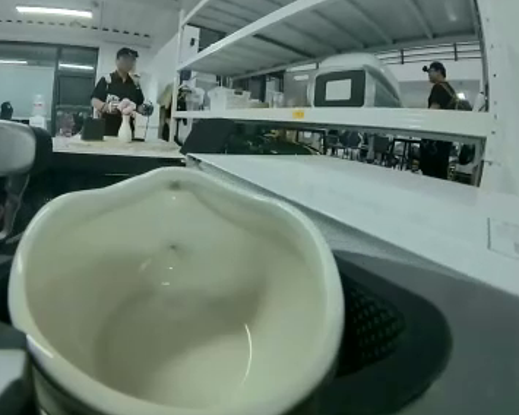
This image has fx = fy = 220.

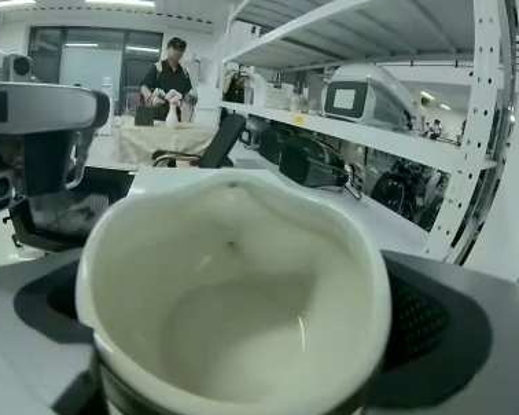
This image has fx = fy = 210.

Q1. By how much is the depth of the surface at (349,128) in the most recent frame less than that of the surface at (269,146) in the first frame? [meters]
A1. 0.66m

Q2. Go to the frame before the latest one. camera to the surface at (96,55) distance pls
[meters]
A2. Roughly 3.03m

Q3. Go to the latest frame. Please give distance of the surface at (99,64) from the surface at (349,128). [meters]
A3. Roughly 5.58m

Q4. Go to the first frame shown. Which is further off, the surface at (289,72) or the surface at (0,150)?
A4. The surface at (289,72)

